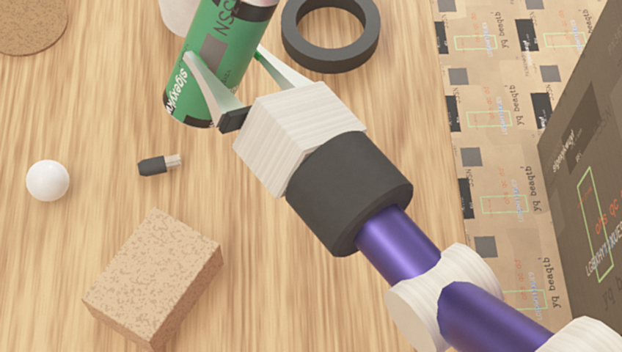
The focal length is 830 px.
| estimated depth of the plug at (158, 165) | 32 inches |
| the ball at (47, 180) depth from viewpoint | 31 inches |
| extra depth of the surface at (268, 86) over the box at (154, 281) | 6 inches |
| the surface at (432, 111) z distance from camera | 34 inches |
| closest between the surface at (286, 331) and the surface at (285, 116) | The surface at (285, 116) |
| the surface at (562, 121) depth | 58 inches |
